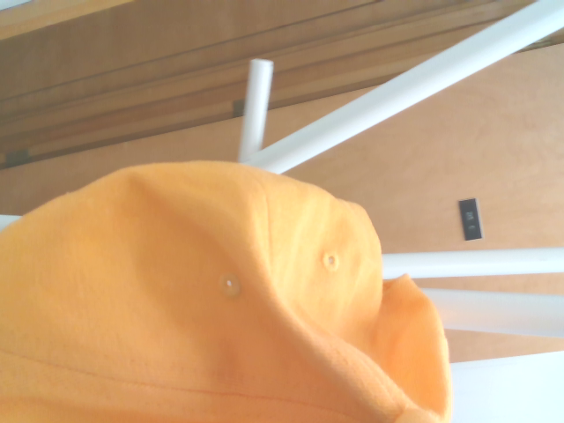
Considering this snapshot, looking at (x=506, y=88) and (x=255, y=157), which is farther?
(x=506, y=88)

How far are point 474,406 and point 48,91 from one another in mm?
1760

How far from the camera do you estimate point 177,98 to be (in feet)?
5.688

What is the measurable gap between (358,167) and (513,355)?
2.390ft

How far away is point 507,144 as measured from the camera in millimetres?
1591

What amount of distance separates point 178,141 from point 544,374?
1323 millimetres

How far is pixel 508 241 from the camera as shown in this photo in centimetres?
162.1

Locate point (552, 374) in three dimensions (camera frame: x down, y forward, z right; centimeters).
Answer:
(50.0, 160.5, 80.1)

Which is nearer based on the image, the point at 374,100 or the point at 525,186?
the point at 374,100

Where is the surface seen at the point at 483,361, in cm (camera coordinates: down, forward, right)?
(47.9, 166.1, 61.7)

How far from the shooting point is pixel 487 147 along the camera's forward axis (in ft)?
5.266

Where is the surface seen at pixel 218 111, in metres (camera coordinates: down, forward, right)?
(-0.300, 1.687, -0.202)

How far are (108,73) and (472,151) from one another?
121.0cm

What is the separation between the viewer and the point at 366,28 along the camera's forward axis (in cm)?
155.8

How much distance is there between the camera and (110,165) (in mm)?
1765

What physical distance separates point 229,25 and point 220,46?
0.069m

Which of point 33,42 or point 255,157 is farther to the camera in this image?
point 33,42

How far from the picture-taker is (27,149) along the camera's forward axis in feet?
6.195

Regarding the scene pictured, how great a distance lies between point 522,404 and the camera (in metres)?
1.629

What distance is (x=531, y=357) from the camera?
5.327 feet

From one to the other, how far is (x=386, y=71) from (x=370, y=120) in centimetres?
129.5
